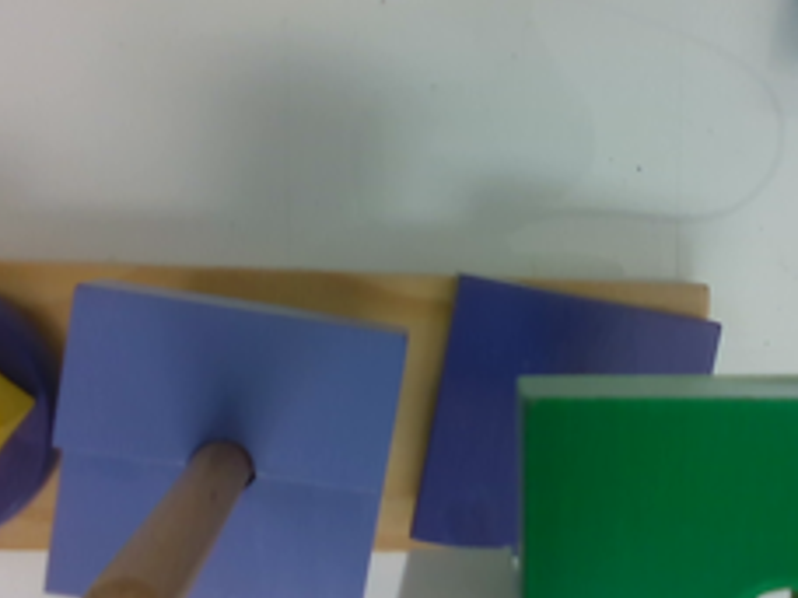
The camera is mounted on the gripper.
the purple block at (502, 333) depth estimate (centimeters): 30.6
